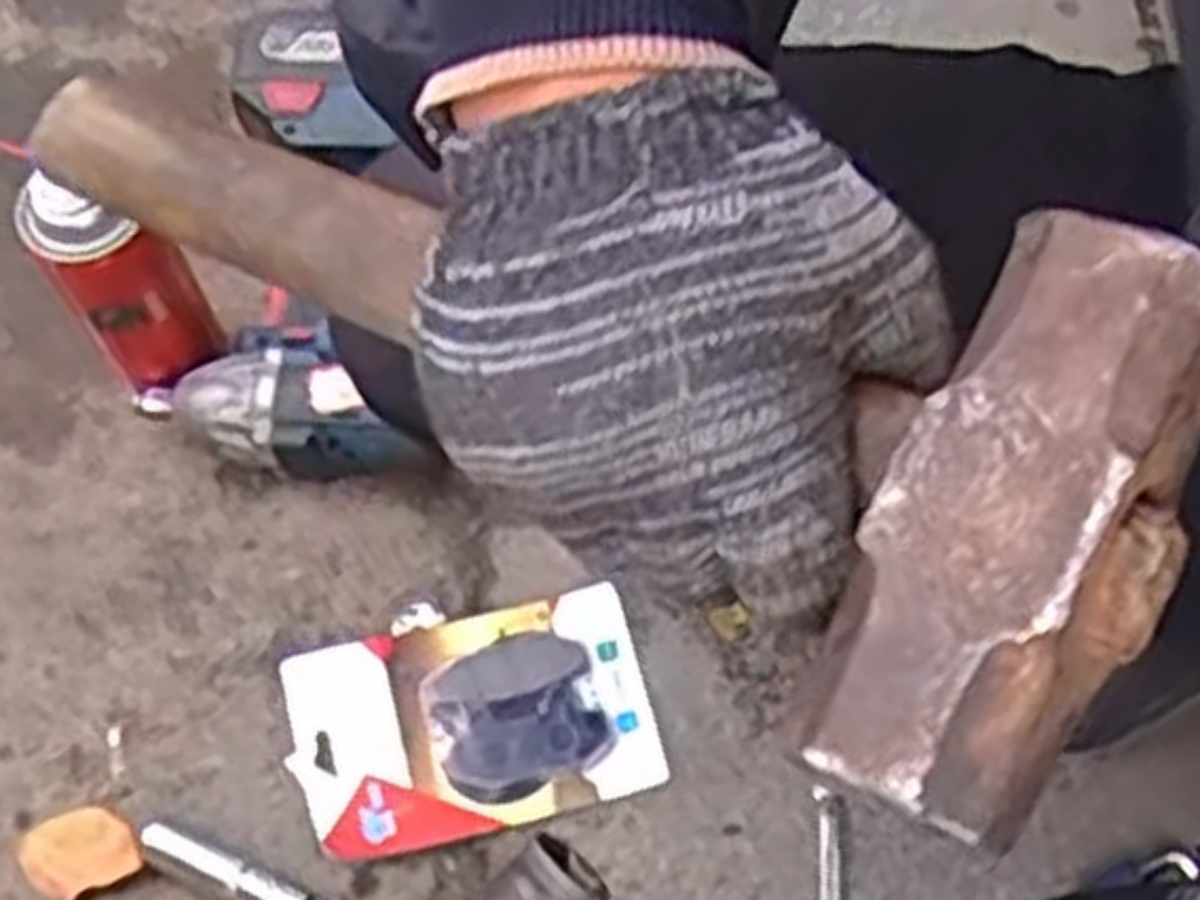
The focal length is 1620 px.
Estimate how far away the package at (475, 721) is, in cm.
77.0
